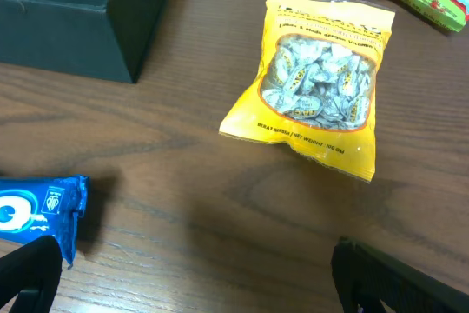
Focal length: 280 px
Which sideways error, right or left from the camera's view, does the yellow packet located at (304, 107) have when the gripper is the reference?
right

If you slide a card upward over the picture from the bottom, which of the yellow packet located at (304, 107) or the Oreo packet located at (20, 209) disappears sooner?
the Oreo packet

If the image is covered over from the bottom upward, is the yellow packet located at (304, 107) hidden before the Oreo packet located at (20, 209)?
no

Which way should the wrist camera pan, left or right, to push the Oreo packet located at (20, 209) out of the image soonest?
right

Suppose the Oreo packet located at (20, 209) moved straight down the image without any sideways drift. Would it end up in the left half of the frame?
yes

